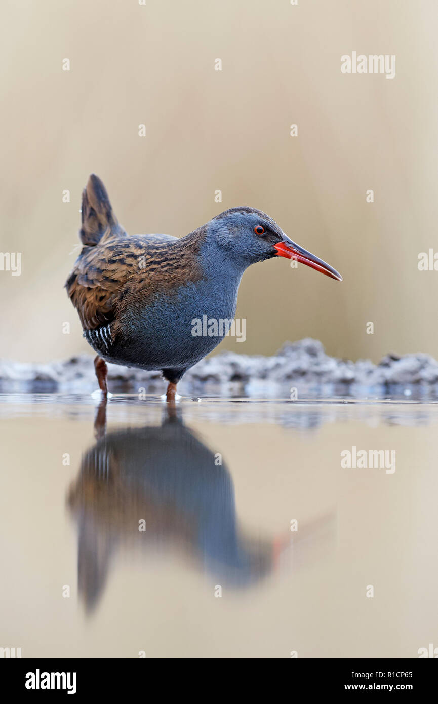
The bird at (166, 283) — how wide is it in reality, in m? 0.135 meters
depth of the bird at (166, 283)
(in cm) 57.0 centimeters
